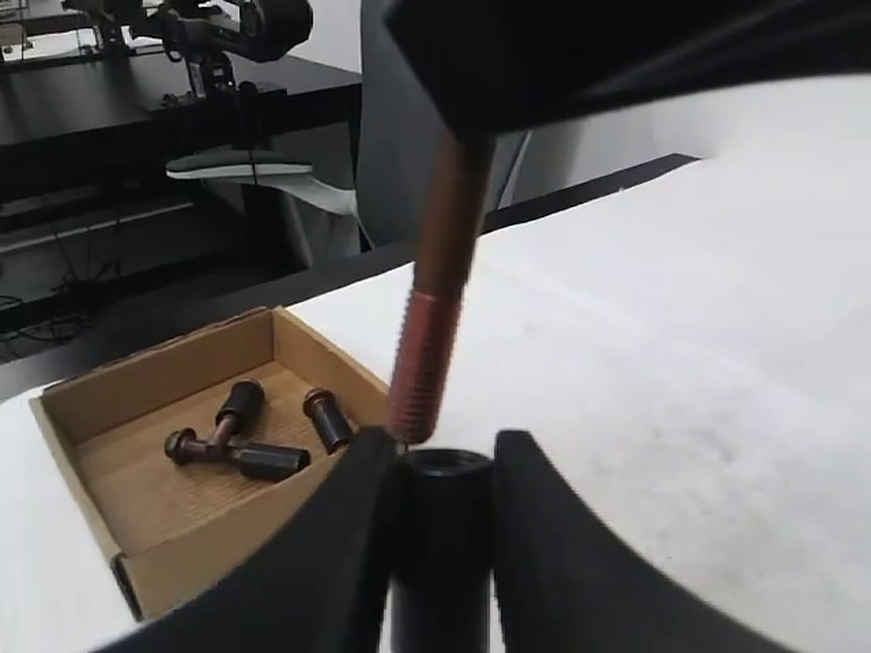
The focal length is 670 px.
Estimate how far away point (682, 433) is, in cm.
38.9
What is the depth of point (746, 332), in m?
0.480
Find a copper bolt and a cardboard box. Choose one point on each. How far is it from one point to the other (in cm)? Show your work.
Copper bolt: at (432, 291), depth ≈ 10.4 cm
Cardboard box: at (101, 389), depth ≈ 40.8 cm
Gap in the image plane ≈ 20.9 cm
Depth gap = 40.8 − 10.4 = 30.4 cm
Straight-line distance = √(gap in the image plane² + depth gap²) = √(20.9² + 30.4²) = 36.9 cm
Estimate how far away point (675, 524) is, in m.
0.331
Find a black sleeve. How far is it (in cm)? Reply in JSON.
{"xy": [438, 544], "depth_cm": 11.0}
